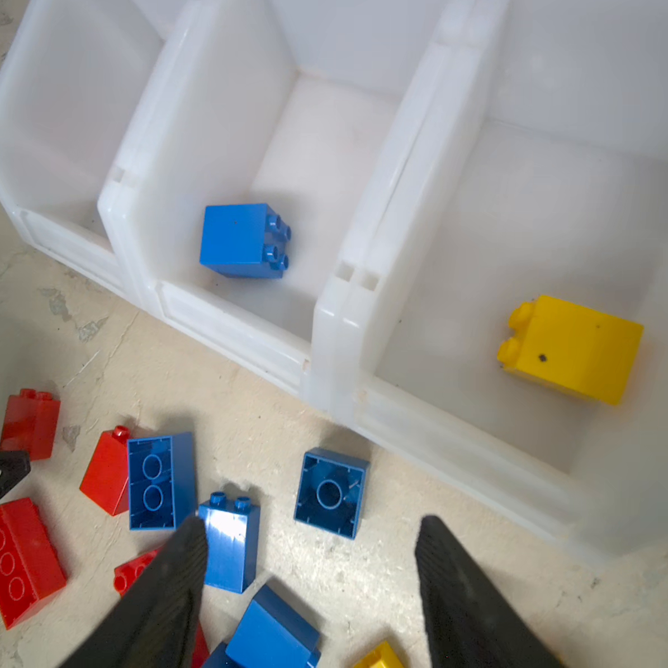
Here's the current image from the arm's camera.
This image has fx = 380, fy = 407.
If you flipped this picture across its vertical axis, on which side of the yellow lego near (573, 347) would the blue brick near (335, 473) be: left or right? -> right
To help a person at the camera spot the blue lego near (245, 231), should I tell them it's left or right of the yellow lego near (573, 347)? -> left
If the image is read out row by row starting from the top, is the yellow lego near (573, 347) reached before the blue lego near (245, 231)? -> no
